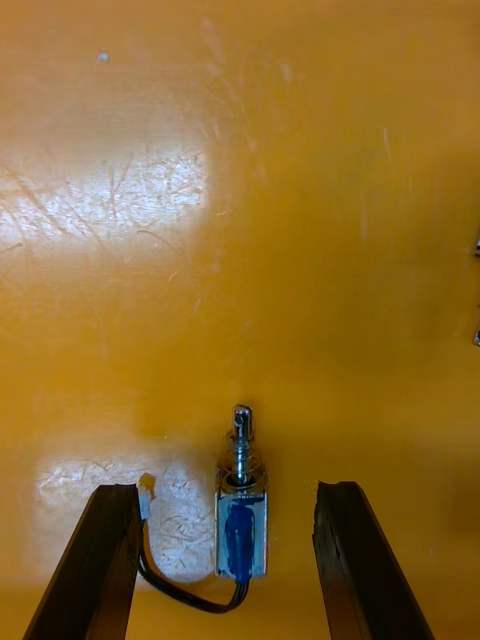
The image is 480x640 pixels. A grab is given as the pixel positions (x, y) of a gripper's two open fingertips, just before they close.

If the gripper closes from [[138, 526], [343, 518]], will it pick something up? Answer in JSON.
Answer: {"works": true}

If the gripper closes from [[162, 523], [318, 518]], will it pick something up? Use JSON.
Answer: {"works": true}

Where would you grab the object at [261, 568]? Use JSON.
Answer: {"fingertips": [[181, 514], [302, 526]]}

